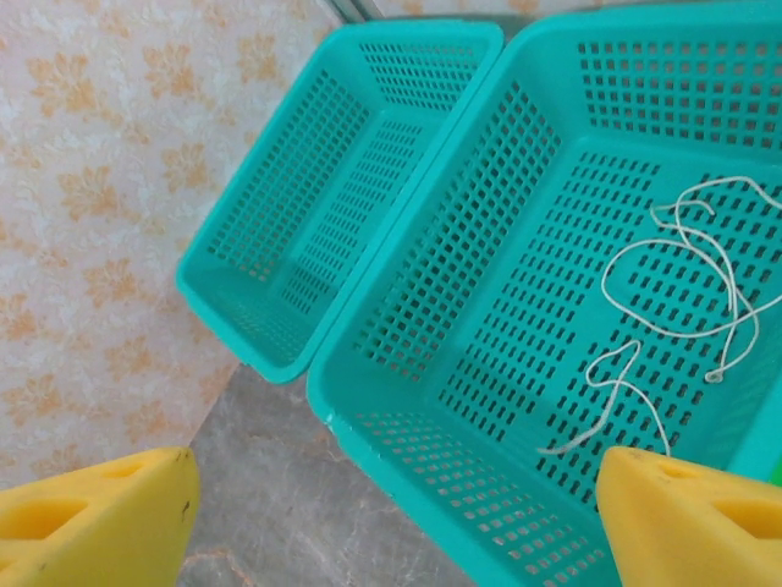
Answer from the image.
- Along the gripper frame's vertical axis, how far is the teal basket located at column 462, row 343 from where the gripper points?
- Down: 15.0 centimetres.
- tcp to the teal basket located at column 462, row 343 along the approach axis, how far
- About 28.3 centimetres.
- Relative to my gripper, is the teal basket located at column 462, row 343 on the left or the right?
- Right.
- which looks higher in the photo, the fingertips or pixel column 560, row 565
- The fingertips.
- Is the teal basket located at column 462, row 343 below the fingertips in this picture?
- No.
